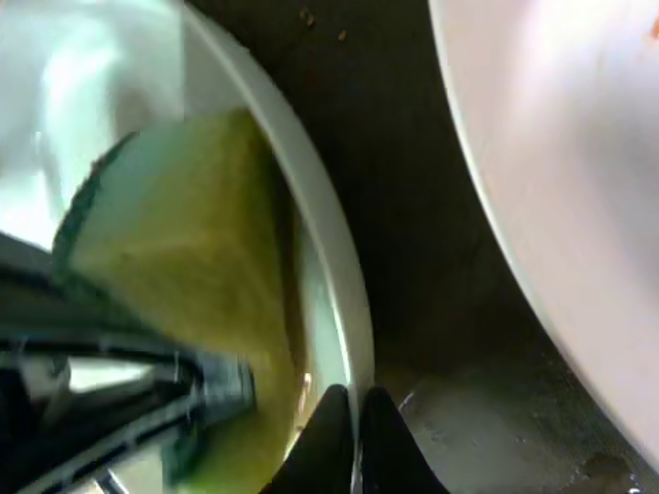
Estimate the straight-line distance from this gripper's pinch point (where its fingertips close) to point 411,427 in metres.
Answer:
0.028

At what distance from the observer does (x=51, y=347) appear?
0.097 metres

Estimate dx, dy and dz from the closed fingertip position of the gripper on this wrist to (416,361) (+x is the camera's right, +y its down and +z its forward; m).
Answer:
(0.016, -0.007, 0.013)

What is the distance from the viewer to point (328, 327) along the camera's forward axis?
0.362 ft

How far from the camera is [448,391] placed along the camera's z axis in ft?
0.341

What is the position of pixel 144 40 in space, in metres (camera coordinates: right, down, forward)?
(-0.053, -0.060, 0.131)

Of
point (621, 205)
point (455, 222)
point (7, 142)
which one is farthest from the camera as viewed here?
point (7, 142)

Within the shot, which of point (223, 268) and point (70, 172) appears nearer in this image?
point (223, 268)

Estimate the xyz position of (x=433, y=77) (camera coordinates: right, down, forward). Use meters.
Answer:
(0.021, -0.034, 0.087)

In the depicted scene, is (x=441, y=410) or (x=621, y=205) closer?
(x=621, y=205)

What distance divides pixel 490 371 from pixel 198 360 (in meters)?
0.068

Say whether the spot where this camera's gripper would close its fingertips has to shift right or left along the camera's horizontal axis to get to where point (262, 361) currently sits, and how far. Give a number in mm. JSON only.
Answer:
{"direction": "left", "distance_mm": 22}

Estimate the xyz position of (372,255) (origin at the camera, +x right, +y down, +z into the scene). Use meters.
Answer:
(0.011, 0.002, 0.108)

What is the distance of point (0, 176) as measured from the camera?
17.7 centimetres

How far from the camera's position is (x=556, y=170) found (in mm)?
69

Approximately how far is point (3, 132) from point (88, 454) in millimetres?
128

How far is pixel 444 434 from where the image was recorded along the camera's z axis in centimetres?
10.8

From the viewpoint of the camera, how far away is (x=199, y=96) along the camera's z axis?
5.05 inches

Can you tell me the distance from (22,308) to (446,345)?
93 millimetres

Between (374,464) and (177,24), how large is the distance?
0.118m

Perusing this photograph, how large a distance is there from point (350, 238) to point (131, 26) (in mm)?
92

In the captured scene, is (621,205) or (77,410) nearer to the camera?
(621,205)

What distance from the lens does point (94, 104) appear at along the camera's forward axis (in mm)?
155

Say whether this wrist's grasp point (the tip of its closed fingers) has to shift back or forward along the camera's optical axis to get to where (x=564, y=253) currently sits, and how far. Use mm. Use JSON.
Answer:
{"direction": "back", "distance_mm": 24}

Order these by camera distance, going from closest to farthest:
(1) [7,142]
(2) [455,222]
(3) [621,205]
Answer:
1. (3) [621,205]
2. (2) [455,222]
3. (1) [7,142]

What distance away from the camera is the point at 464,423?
0.339ft
